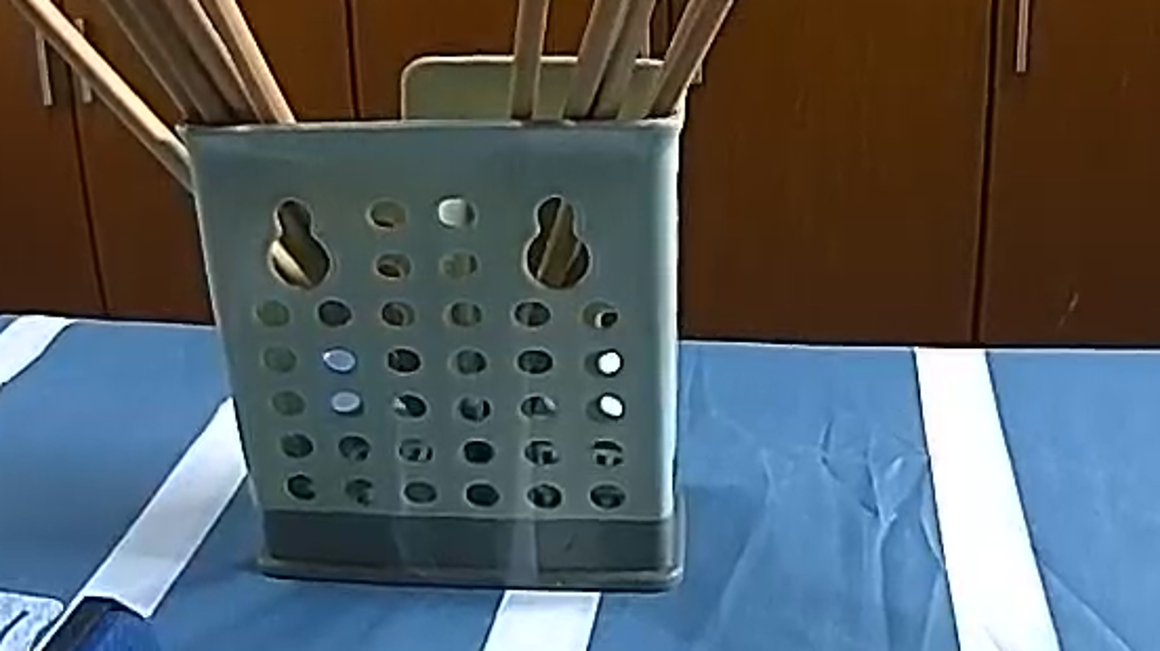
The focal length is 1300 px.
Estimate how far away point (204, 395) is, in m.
0.484
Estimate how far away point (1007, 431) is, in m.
0.464
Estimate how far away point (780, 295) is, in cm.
162.1
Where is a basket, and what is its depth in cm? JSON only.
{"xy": [446, 299], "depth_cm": 34.1}
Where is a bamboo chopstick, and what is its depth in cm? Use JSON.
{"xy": [118, 91], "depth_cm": 32.8}
